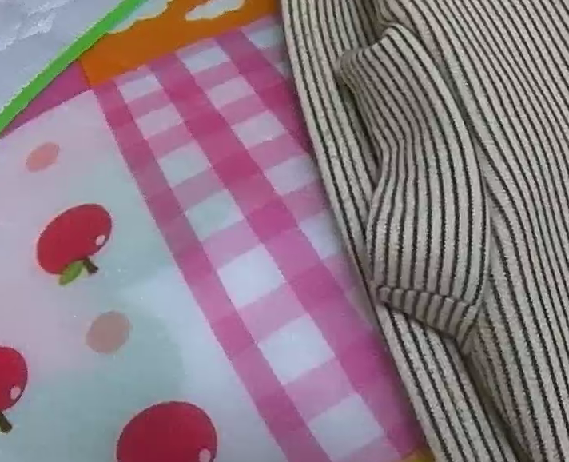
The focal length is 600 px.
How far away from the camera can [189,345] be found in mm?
172

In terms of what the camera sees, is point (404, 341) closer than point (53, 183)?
Yes

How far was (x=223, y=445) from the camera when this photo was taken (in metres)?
0.153

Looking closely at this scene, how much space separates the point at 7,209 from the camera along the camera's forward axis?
21.3 centimetres

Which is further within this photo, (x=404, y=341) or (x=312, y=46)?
(x=312, y=46)

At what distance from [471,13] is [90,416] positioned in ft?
0.578

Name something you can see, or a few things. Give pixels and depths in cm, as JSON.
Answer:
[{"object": "play mat", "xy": [37, 288], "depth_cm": 19.0}]

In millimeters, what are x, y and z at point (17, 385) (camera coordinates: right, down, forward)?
(-85, 43, 170)

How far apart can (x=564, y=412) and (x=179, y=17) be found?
234mm

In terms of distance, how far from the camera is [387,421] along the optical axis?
152 millimetres

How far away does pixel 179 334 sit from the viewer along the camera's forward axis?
0.174 meters

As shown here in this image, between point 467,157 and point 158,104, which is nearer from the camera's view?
point 467,157

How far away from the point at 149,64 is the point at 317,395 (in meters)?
0.163

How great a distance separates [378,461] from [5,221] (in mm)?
159

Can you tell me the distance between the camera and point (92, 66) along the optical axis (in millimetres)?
255

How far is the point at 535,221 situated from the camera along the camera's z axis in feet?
0.502

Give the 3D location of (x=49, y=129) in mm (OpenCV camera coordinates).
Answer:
(-98, -44, 234)

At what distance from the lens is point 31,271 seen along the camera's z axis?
0.195 meters
